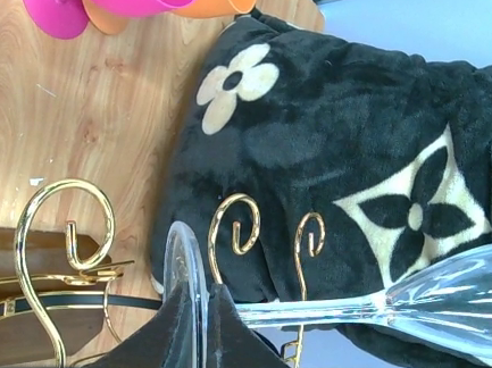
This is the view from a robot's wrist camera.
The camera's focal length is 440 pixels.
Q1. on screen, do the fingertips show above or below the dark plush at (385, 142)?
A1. Below.

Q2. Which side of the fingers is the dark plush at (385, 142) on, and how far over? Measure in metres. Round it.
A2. Right: 0.16 m.

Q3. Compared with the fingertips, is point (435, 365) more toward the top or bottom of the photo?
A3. Bottom.

